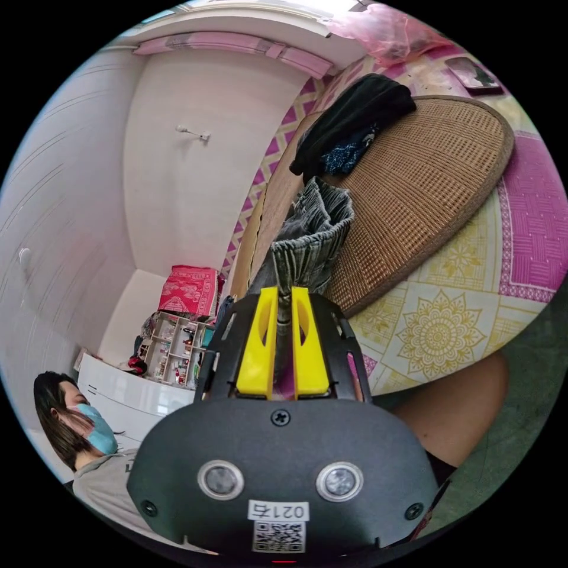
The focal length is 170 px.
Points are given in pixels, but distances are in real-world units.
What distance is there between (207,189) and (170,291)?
271.9 centimetres

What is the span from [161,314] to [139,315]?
83.6cm

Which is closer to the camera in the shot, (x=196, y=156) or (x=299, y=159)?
(x=299, y=159)

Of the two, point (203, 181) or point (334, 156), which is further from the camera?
point (203, 181)

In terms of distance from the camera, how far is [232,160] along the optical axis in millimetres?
2281

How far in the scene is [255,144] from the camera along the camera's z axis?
209.8cm

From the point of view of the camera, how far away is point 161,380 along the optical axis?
2.93 metres

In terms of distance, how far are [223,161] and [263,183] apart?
2.699 ft

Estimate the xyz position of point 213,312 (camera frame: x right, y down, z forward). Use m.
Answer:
(-1.817, 0.632, 3.974)

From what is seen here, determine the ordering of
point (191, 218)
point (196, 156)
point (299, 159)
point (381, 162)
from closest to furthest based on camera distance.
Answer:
point (381, 162) < point (299, 159) < point (196, 156) < point (191, 218)

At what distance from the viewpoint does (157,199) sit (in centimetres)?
263.9

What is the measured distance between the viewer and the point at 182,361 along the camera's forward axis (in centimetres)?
352.6

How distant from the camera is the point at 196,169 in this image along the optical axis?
91.37 inches

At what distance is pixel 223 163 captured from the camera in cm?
230.3

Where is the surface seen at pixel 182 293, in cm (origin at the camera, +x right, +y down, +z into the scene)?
(-266.4, 15.9, 386.8)

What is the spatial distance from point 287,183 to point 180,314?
4.08 meters

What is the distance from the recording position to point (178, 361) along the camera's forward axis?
349.0cm

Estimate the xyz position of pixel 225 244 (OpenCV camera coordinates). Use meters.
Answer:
(-1.418, -1.038, 3.764)

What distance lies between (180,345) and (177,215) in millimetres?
3182

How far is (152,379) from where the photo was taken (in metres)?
2.79

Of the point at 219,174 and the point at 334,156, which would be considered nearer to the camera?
the point at 334,156

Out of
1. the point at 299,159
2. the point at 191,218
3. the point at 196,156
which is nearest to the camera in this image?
the point at 299,159

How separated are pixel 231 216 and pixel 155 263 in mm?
2990
